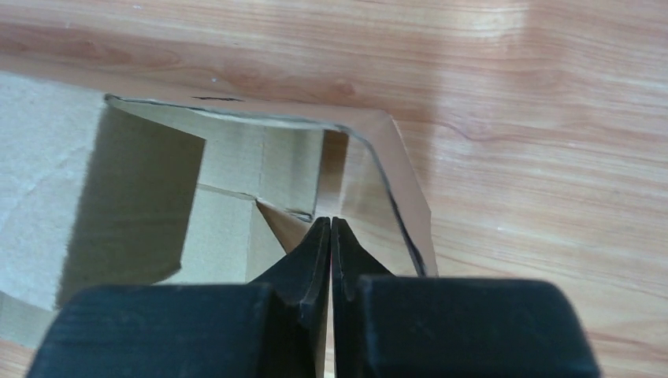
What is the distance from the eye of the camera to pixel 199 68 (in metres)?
0.162

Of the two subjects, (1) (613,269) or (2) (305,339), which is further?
(1) (613,269)

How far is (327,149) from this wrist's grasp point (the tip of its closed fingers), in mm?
37

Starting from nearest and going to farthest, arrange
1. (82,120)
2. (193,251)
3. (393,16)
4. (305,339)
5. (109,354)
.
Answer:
(109,354), (305,339), (82,120), (393,16), (193,251)

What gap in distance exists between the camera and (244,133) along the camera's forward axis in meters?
0.165

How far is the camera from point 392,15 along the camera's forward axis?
0.453 ft

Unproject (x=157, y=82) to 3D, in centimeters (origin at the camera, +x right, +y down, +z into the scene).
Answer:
(-8.6, -5.2, 16.8)

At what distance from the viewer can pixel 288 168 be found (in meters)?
0.165

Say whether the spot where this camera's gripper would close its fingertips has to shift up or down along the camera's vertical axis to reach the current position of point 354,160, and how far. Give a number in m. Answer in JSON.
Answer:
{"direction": "up", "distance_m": 0.031}

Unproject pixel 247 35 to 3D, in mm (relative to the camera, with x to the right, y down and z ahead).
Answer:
(-38, -69, 153)

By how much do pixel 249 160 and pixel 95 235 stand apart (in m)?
0.092

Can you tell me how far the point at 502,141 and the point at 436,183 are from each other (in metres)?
0.033

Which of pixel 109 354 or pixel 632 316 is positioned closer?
pixel 109 354

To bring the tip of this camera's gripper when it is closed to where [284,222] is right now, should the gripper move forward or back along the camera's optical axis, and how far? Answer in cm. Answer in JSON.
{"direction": "forward", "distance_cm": 2.4}

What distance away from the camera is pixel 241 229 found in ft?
0.589

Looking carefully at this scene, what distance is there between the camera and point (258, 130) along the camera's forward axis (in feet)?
0.536

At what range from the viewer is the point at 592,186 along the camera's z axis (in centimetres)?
14.0

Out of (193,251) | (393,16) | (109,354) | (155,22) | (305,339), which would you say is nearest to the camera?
(109,354)

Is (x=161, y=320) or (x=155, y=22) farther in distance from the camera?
(x=155, y=22)

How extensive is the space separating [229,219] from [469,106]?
12.9cm

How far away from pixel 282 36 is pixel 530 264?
6.01 inches

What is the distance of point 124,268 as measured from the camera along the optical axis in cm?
9.2

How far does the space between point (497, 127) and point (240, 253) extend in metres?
0.141

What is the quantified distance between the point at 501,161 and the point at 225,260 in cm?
14.7

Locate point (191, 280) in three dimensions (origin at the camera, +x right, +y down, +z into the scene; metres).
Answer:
(-0.080, 0.054, 0.195)

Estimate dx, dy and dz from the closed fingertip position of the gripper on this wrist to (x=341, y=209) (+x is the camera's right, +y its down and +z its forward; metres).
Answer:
(0.011, -0.007, 0.017)

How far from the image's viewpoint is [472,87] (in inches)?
5.48
